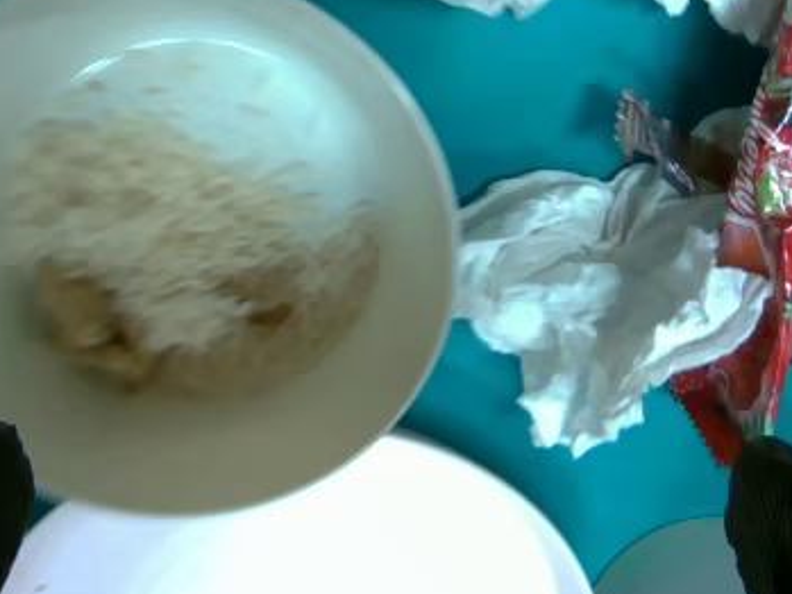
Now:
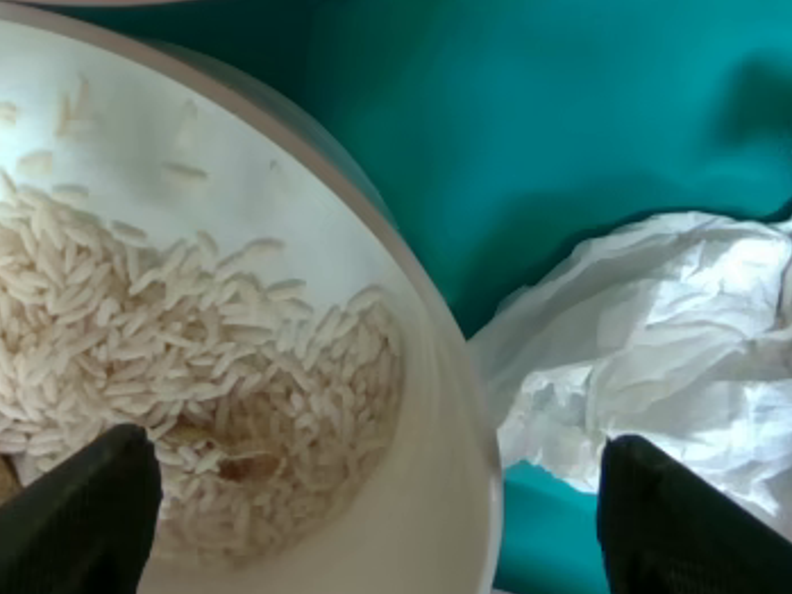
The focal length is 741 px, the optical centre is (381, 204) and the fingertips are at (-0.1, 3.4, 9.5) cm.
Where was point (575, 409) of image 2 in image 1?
[483, 284]
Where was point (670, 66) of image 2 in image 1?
[552, 82]
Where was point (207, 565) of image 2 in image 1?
[227, 391]
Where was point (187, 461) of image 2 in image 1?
[229, 307]
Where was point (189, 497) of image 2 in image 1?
[223, 337]
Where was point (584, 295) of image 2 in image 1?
[495, 213]
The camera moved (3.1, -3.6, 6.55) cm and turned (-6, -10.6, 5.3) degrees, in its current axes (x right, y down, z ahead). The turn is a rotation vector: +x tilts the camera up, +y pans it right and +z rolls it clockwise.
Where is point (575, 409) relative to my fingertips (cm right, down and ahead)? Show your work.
Match in image 1: (483, 284)
Lens distortion: small
With the camera's turn undone = (483, 284) rotated by (6, 10.6, -5.3) degrees = (631, 191)
Disparity in y = 191 - 409 = -218 px
Pixels from centre = 191 - 204 = -13 px
Depth = (focal length * move down - pixels from centre * move ahead) / disparity = (741 * (-3.6) - (-13) * 6.55) / (-218) = (-2667.6 - (-85.15)) / (-218) = -2582.45 / (-218) = 11.8 cm
Right of the camera = (x - centre x) * depth / focal length = (575 - 381) * 11.8 / 741 = 3.1 cm
Down from the camera = (y - centre y) * depth / focal length = (409 - 204) * 11.8 / 741 = 3.3 cm
From the fingertips = (right, down, depth) - fingertips = (3.1, 3.3, 11.8) - (-0.1, 3.4, 9.5) = (3.2, -0.1, 2.3) cm
Is that point where the fingertips would close? no
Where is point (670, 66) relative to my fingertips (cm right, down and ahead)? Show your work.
Match in image 1: (552, 82)
Lens distortion: small
With the camera's turn undone = (552, 82) rotated by (6, 10.6, -5.3) degrees = (694, -33)
Disparity in y = -33 - 66 = -99 px
Pixels from centre = -33 - 204 = -237 px
Depth = (focal length * move down - pixels from centre * move ahead) / disparity = (741 * (-3.6) - (-237) * 6.55) / (-99) = (-2667.6 - (-1552.35)) / (-99) = -1115.25 / (-99) = 11.3 cm
Right of the camera = (x - centre x) * depth / focal length = (670 - 381) * 11.3 / 741 = 4.4 cm
Down from the camera = (y - centre y) * depth / focal length = (66 - 204) * 11.3 / 741 = -2.1 cm
From the fingertips = (right, down, depth) - fingertips = (4.4, -2.1, 11.3) - (-0.1, 3.4, 9.5) = (4.5, -5.5, 1.8) cm
Is that point where the fingertips would close? no
